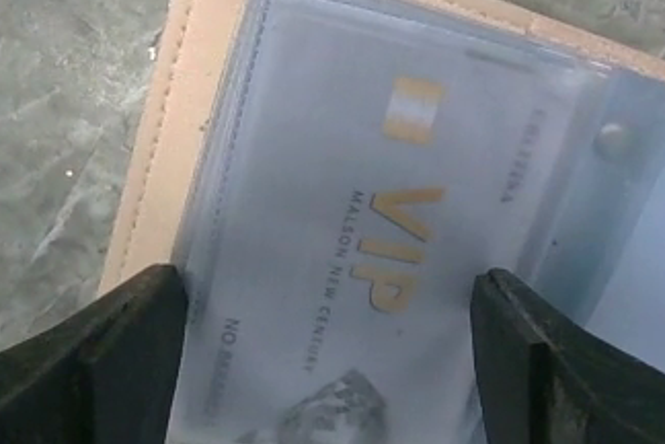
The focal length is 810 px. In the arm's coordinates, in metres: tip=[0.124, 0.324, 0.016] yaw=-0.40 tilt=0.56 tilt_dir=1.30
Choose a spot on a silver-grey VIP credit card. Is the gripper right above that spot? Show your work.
Silver-grey VIP credit card: pixel (386, 140)
Spot straight below the gripper: (343, 268)
Error right in the image ≈ 0.008 m
Error up in the image ≈ 0.025 m
Image right, in the arm's axes = (cos(yaw), sin(yaw)) = (cos(-0.40), sin(-0.40)) = (0.921, -0.389)
Image up, in the arm's axes = (-sin(yaw), cos(yaw)) = (0.389, 0.921)
Move = error right × image right + error up × image up = 0.008 × (0.921, -0.389) + 0.025 × (0.389, 0.921) = (0.017, 0.020) m
New position = tip + move = (0.124, 0.324) + (0.017, 0.020) = (0.141, 0.344) m
Length of the move = √(0.017² + 0.020²) = 0.026 m
Lined up (within 0.02 m)? 0.026 ≥ 0.02, so no
